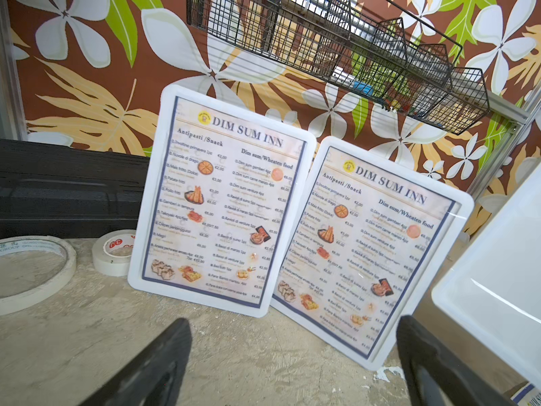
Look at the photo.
**In the image from the wrist camera, what shift lines the gripper up on the standing menus at pixel <293, 355>? (in centimetres) Roughly is fine.**
Shift it 0 centimetres to the left and 18 centimetres down.

**how far do the fingers have to go forward to get to the standing menus at pixel <293, 355>
(in centimetres) Roughly is fine.**
Looks like 10 centimetres.

